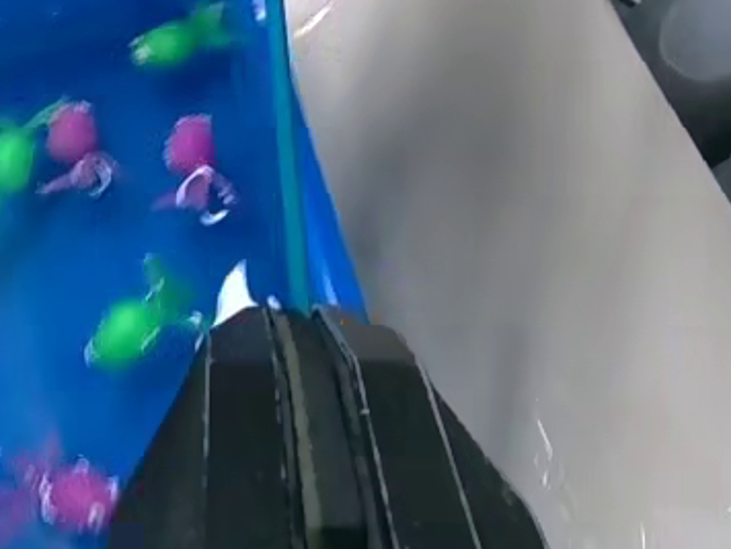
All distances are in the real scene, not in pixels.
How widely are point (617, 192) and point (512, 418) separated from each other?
9.6 cm

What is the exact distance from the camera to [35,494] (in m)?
0.217

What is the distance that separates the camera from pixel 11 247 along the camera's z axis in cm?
25.3

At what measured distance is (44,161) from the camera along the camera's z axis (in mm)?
267

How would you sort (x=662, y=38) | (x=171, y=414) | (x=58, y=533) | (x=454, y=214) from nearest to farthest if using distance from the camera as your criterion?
(x=171, y=414), (x=58, y=533), (x=454, y=214), (x=662, y=38)

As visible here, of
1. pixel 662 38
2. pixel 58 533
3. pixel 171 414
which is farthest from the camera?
pixel 662 38

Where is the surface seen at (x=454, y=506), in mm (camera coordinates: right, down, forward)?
(7, 18, 63)

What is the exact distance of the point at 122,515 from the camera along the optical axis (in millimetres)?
62

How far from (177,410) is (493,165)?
24.7 cm

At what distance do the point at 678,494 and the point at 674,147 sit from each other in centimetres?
12.7

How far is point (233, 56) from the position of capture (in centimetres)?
29.0

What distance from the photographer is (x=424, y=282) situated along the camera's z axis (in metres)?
0.277

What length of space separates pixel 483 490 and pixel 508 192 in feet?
0.791

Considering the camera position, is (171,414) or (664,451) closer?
(171,414)

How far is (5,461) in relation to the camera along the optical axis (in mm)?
221

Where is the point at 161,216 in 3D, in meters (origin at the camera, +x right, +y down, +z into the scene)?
(-0.067, -0.019, 0.258)

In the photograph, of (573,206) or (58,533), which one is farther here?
(573,206)

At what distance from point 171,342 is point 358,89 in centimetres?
13.0

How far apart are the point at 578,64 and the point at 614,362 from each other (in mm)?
125

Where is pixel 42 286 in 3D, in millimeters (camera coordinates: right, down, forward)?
(-103, 4, 246)

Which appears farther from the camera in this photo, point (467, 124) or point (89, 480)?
point (467, 124)

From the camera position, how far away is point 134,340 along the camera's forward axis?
224 millimetres

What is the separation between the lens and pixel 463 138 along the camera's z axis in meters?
0.308
